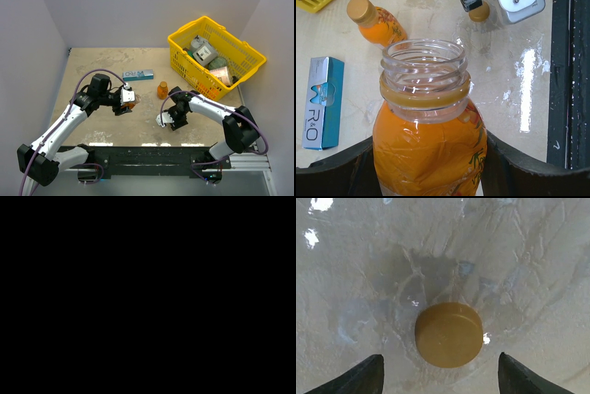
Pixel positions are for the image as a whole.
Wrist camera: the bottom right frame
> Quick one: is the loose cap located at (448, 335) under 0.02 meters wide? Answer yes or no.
no
